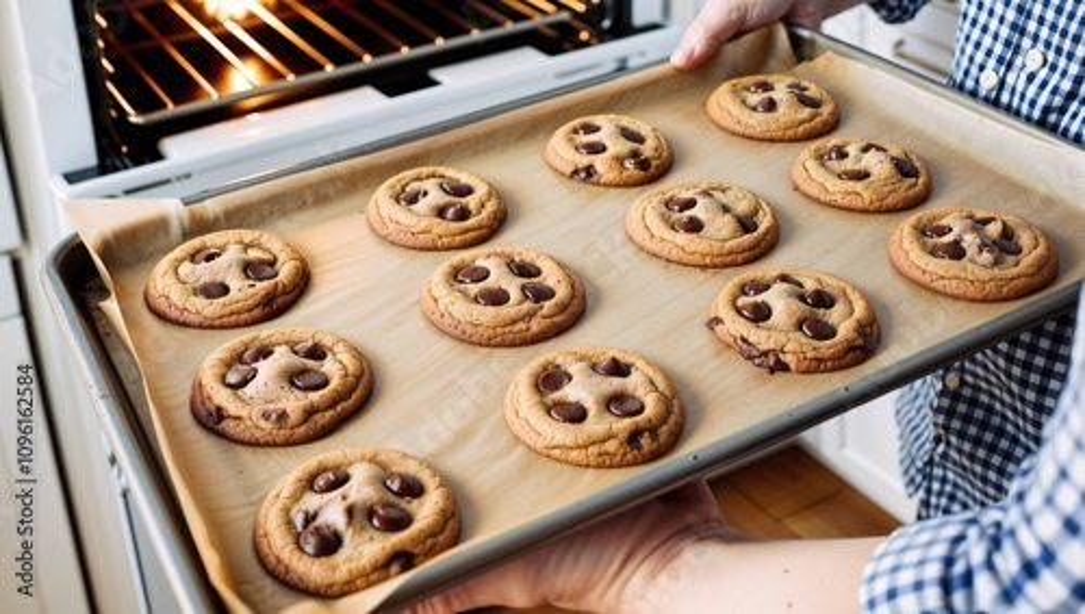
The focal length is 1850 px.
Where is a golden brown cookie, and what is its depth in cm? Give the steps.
Pixel: (354, 521)
Edges: (252, 541), (454, 497)
Size in pixels = sqrt((454 - 252)^2 + (541 - 497)^2) = 207 px
Physical size: about 7.9 cm
Depth = focal length * physical size / size in pixels = 1850 * 7.9 / 207 = 70.6 cm
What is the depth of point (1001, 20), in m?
0.896
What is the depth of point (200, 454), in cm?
75.8
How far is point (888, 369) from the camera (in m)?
0.792
